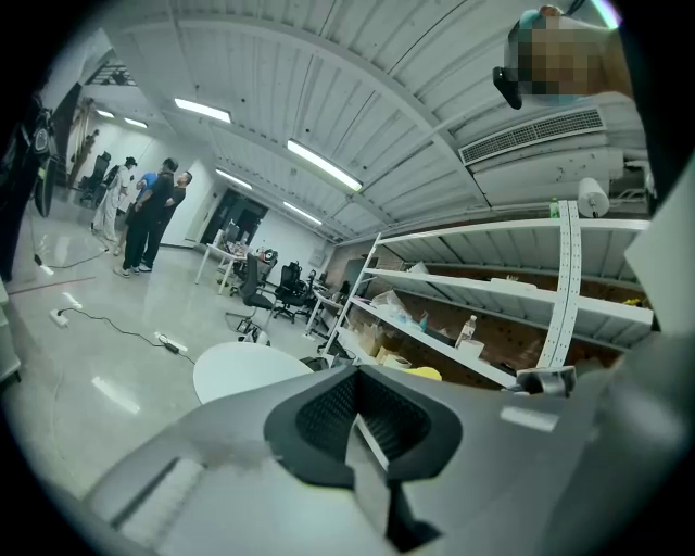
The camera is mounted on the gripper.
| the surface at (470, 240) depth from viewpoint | 1.104 m. |
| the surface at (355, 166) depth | 2.189 m. |
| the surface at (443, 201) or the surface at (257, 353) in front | The surface at (257, 353). |
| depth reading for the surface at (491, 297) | 0.899 m. |
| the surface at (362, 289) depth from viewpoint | 2.266 m. |
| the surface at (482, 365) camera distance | 0.615 m. |
